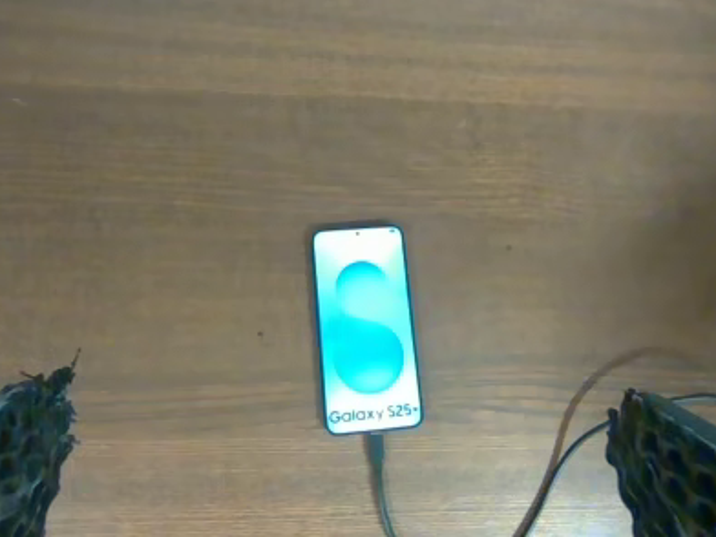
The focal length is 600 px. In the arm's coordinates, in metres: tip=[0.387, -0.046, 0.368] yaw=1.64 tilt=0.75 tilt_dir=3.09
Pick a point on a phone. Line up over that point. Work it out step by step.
Phone: at (371, 384)
Where the gripper would land: (290, 390)
Offset right in the image ≈ 0.063 m
Offset up in the image ≈ 0.006 m
Image right, in the arm's axes = (cos(yaw), sin(yaw)) = (cos(1.64), sin(1.64)) = (-0.069, 0.998)
Image up, in the arm's axes = (-sin(yaw), cos(yaw)) = (-0.998, -0.069)
Move = offset right × image right + offset up × image up = 0.063 × (-0.069, 0.998) + 0.006 × (-0.998, -0.069) = (-0.010, 0.062) m
Target = tip + move = (0.387, -0.046) + (-0.010, 0.062) = (0.377, 0.016) m
Length of the move = √((-0.010)² + 0.062²) = 0.063 m
Lined up already (within 0.02 m)? 0.063 ≥ 0.02, so no
